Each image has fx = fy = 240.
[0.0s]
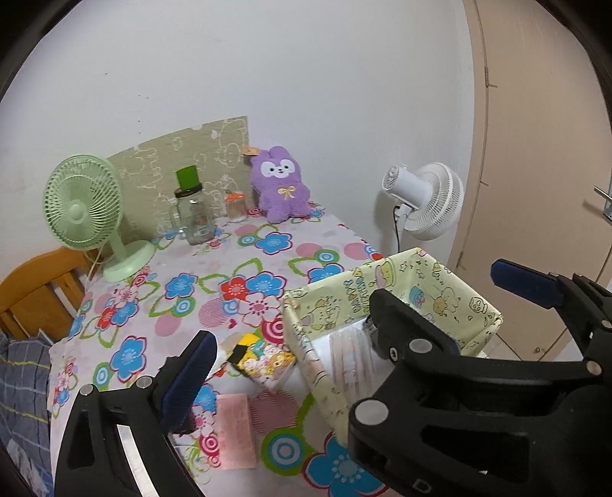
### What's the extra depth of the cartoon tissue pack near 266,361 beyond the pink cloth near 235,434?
Looks like 0.061 m.

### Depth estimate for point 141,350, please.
Roughly 0.288 m.

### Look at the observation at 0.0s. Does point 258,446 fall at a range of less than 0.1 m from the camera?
No

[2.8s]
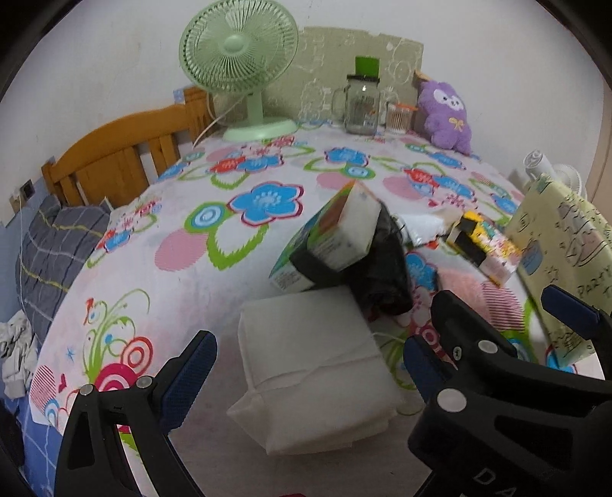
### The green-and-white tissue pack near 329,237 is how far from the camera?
Its depth is about 0.111 m.

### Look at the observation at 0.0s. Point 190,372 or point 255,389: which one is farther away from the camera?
It would be point 255,389.

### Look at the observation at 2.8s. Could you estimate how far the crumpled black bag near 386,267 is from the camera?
Roughly 0.122 m.

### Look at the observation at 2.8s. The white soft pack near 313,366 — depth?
The depth is 0.100 m.

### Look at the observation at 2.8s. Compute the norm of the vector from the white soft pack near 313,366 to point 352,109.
About 0.490 m apart.

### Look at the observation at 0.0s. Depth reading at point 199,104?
Approximately 0.460 m.

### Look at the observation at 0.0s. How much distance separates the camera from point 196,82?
I'd estimate 0.418 m.

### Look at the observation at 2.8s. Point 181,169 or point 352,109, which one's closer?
Point 181,169, by the look of it.

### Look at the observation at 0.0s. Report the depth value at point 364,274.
The depth is 0.266 m.

